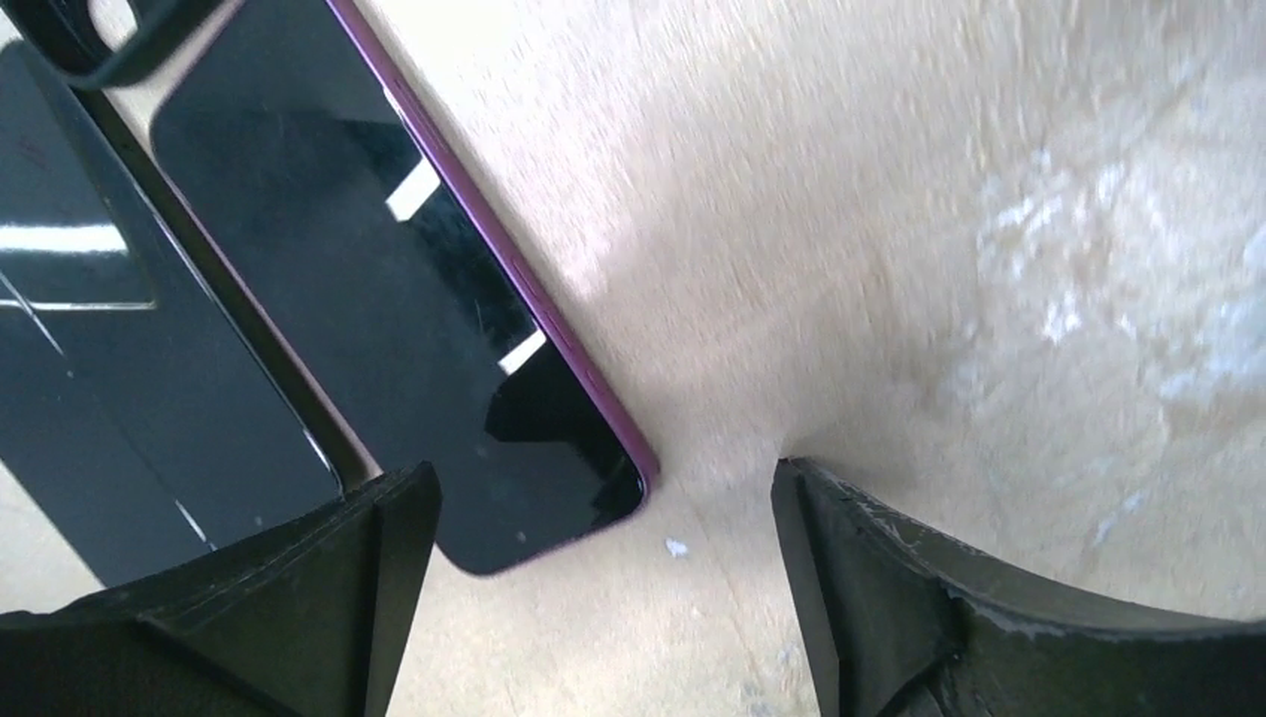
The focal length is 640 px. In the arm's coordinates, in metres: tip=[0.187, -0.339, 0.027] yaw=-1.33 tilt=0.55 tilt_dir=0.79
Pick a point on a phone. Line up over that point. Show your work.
Phone: pixel (318, 178)
Where the gripper would land: (624, 451)
Gap right in the image ~ -0.076 m
Gap up in the image ~ 0.063 m
Image right, in the arm's axes = (cos(yaw), sin(yaw)) = (cos(-1.33), sin(-1.33)) = (0.238, -0.971)
Image up, in the arm's axes = (-sin(yaw), cos(yaw)) = (0.971, 0.238)
Move = gap right * image right + gap up * image up = -0.076 * (0.238, -0.971) + 0.063 * (0.971, 0.238) = (0.043, 0.089) m
New position = tip + move = (0.187, -0.339) + (0.043, 0.089) = (0.230, -0.250) m
Length of the move = sqrt(0.043**2 + 0.089**2) = 0.099 m
Lined up before moving (within 0.02 m)? 0.099 >= 0.02, so no
